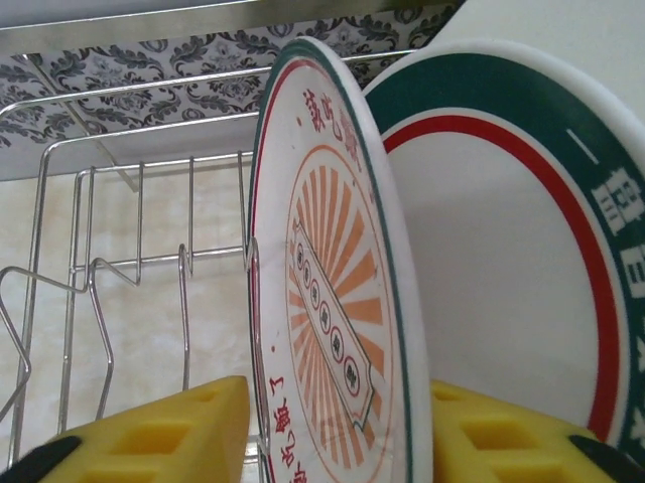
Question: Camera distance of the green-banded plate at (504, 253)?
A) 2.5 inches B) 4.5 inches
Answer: B) 4.5 inches

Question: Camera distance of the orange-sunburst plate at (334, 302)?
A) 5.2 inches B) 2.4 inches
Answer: A) 5.2 inches

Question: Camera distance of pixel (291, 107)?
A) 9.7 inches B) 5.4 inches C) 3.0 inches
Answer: B) 5.4 inches

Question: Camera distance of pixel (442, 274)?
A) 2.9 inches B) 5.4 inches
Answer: B) 5.4 inches

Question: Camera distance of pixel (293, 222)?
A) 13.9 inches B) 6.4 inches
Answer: B) 6.4 inches

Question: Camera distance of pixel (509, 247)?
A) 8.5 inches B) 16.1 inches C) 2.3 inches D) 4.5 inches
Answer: D) 4.5 inches

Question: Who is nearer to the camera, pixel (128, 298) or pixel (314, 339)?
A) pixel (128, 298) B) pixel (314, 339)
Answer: B) pixel (314, 339)

